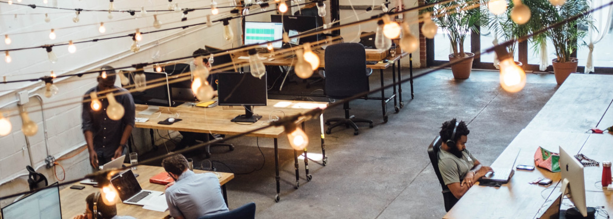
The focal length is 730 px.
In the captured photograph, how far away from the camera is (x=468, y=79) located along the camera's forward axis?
36.4ft

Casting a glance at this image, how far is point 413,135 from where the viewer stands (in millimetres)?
8553

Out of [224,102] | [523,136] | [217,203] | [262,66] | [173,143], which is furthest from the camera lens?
[173,143]

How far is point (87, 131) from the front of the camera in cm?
668

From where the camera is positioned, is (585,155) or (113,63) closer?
(585,155)

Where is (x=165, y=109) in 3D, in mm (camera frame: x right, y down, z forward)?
(-1532, -3, 7915)

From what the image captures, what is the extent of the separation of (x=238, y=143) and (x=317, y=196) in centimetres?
203

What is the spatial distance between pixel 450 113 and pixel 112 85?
445cm

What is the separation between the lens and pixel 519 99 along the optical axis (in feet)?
32.3

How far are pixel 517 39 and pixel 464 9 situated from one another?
28.1 ft

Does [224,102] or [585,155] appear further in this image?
[224,102]

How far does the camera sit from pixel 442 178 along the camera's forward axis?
549 cm

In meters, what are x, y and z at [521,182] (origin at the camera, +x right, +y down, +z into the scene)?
(1.53, 0.53, 5.30)

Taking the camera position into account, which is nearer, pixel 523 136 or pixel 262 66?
pixel 262 66

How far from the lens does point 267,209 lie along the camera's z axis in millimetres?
6665

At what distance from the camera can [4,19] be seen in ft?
21.4

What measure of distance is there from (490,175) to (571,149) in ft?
3.22

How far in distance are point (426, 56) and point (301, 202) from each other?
19.1ft

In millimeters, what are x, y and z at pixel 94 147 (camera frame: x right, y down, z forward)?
(-1990, 355, 6814)

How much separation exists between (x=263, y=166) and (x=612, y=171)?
3657 mm

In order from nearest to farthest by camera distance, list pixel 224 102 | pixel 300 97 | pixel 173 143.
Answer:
pixel 224 102 → pixel 173 143 → pixel 300 97

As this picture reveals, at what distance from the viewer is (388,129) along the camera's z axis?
890 cm

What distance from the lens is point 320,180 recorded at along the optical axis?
7332 millimetres
